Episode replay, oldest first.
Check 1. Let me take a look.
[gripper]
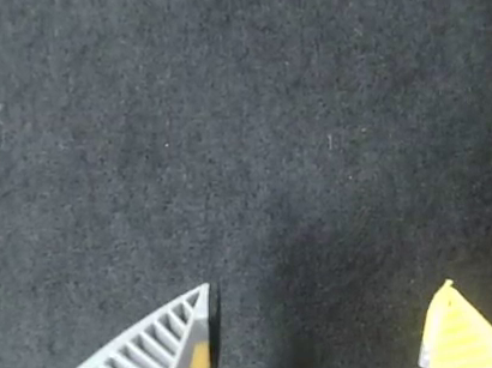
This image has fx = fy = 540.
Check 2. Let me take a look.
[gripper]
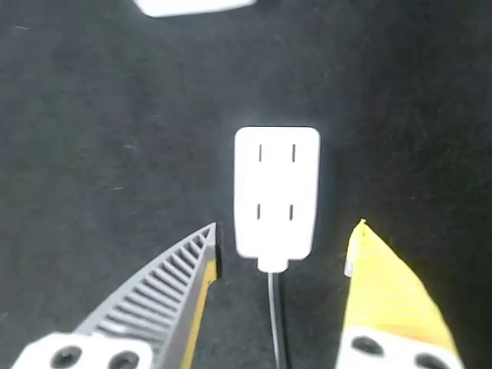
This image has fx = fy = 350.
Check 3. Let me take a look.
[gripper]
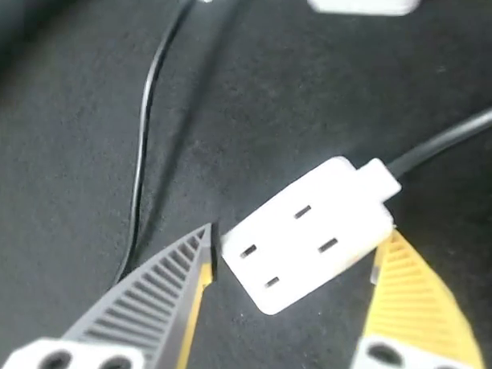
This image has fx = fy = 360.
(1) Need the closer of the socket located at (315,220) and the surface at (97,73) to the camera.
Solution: From the camera's viewpoint, the closer of the socket located at (315,220) and the surface at (97,73) is the socket located at (315,220).
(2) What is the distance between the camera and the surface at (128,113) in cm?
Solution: The scene depth at the surface at (128,113) is 13.8 cm.
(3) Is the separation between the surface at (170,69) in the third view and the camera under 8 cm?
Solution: No.
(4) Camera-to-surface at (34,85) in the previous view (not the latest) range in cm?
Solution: The distance between the lens and the surface at (34,85) in the previous view (not the latest) is 16.0 cm.
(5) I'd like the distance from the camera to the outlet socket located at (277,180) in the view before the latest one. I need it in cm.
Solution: The scene depth at the outlet socket located at (277,180) in the view before the latest one is 12.7 cm.
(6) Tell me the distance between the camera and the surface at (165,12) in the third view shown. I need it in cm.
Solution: The surface at (165,12) in the third view shown lies at roughly 12.6 cm from the camera.
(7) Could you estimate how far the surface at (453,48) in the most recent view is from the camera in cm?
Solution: In camera coordinates, the surface at (453,48) in the most recent view has a depth of 9.9 cm.
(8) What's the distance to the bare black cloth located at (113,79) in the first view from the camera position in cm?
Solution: The z-distance from the camera to the bare black cloth located at (113,79) in the first view is 16.1 cm.
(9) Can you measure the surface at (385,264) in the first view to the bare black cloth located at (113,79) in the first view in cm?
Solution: The distance of the surface at (385,264) in the first view from the bare black cloth located at (113,79) in the first view is about 9.3 cm.
